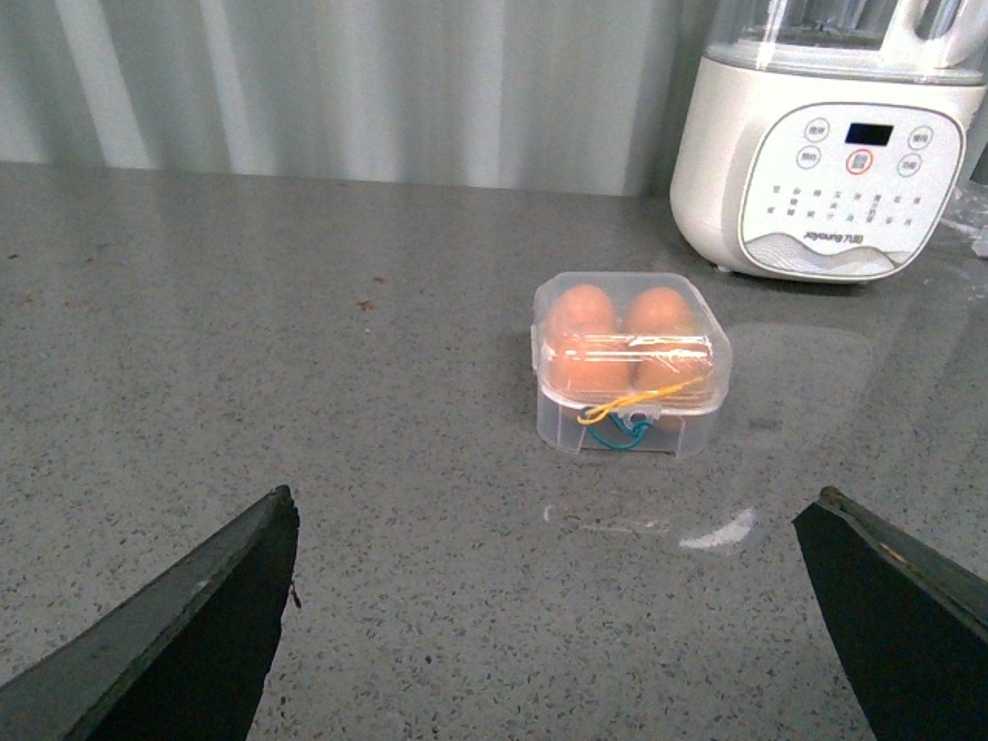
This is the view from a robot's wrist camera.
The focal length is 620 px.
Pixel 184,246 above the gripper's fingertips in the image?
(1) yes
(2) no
1
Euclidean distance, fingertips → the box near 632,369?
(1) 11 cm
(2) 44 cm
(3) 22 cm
3
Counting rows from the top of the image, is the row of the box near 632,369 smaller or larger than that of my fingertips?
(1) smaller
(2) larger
1
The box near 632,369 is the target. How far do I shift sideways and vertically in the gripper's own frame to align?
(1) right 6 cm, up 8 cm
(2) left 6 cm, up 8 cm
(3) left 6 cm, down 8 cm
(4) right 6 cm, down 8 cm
4
